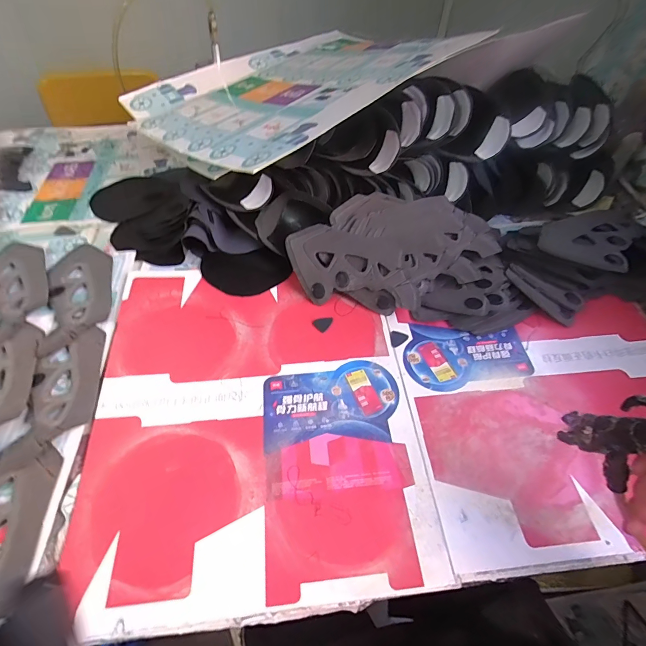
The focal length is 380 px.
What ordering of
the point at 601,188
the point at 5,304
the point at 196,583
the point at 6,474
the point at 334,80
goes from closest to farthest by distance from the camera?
the point at 196,583 → the point at 6,474 → the point at 5,304 → the point at 334,80 → the point at 601,188

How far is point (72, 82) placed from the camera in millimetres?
1314

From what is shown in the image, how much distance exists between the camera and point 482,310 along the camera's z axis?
1.780 ft

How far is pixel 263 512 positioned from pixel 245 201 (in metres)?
0.490

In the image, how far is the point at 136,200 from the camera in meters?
0.755

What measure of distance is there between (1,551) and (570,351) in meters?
0.723

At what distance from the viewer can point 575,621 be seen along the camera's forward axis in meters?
0.921

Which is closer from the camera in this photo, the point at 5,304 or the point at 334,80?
the point at 5,304

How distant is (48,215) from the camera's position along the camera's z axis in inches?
28.86

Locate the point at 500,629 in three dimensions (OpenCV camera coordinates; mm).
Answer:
(218, 377, 465)

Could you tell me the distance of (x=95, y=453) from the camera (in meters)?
0.439

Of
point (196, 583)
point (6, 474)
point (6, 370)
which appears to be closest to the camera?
point (196, 583)

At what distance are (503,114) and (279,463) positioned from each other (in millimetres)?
663

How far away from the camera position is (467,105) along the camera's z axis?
2.023 feet

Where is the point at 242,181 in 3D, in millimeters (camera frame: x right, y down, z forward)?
(-144, -252, 674)

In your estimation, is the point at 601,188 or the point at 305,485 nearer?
the point at 305,485

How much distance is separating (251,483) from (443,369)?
291mm

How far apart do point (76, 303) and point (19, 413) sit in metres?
0.182

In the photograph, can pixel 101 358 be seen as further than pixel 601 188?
No

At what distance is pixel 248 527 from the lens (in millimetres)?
399

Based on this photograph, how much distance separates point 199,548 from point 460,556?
0.266 meters

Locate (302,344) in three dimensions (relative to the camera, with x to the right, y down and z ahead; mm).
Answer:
(-30, 30, 546)

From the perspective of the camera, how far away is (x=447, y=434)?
18.15 inches
